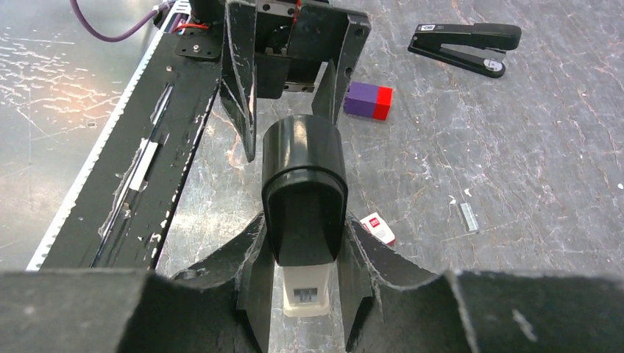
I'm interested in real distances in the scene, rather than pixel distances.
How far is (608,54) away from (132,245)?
0.767 m

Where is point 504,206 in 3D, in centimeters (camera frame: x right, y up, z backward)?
(23.8, -3.5, -38.8)

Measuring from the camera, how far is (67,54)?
1.588ft

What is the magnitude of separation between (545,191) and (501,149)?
74 millimetres

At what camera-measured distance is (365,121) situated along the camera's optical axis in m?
0.444

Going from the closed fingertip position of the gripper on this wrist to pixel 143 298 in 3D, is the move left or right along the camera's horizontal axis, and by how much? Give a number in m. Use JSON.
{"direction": "left", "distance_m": 0.016}

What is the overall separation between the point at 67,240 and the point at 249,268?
37.3cm

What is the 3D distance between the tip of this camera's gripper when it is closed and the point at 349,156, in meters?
0.275

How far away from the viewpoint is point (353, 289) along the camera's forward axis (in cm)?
8.8

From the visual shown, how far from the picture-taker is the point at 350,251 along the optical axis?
0.323 ft

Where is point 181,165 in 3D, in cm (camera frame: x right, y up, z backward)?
(-16.3, 1.5, -40.2)

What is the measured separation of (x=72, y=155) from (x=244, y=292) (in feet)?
1.447

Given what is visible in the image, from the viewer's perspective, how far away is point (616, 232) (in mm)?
377

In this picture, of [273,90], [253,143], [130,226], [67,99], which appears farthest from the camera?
[67,99]

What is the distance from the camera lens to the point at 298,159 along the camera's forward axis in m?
0.103

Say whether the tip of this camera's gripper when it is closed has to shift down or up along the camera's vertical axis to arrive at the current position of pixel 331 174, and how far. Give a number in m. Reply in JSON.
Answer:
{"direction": "up", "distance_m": 0.018}

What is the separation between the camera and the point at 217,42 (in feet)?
1.626

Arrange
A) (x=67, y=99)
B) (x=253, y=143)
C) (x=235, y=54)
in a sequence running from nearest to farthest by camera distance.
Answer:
(x=235, y=54), (x=253, y=143), (x=67, y=99)

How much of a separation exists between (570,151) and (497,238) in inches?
7.25

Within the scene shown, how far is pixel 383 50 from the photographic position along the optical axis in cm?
51.5

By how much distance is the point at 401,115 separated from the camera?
1.479 feet

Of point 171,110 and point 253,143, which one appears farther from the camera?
point 171,110

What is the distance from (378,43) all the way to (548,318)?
55.2 cm

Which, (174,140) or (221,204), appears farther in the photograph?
(174,140)

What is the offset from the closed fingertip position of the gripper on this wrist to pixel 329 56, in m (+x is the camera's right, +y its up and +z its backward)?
(0.018, 0.123, -0.130)

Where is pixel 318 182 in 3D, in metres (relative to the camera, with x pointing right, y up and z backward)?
(0.002, -0.001, -0.102)
